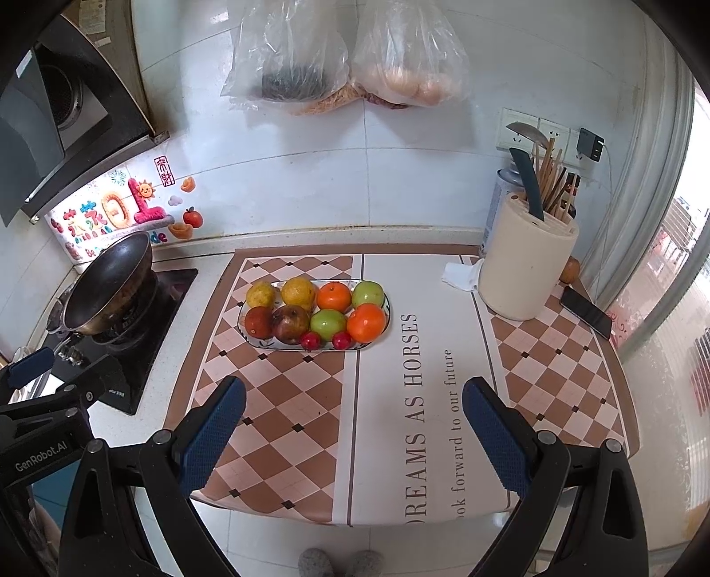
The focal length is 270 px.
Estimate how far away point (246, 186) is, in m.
0.532
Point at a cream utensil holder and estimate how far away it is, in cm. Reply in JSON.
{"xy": [528, 251], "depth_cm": 36.2}
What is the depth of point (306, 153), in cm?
47.8
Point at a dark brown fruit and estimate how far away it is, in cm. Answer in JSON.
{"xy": [257, 321], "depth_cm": 43.4}
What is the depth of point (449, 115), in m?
0.397
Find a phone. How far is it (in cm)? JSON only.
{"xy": [573, 301], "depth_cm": 46.9}
